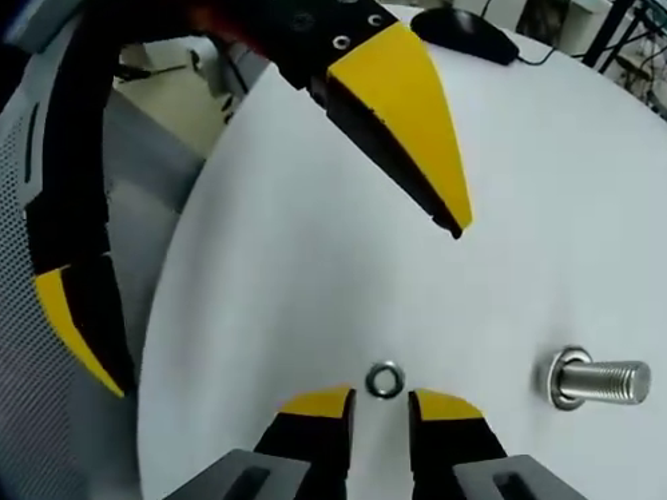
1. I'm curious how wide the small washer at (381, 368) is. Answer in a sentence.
The estimated width of the small washer at (381, 368) is 0.019m.
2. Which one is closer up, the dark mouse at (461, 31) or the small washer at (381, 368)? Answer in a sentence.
Of the dark mouse at (461, 31) and the small washer at (381, 368), the lower depth value goes to the small washer.
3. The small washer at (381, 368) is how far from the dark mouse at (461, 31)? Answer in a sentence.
The straight-line distance between the dark mouse at (461, 31) and the small washer at (381, 368) is 0.291m.
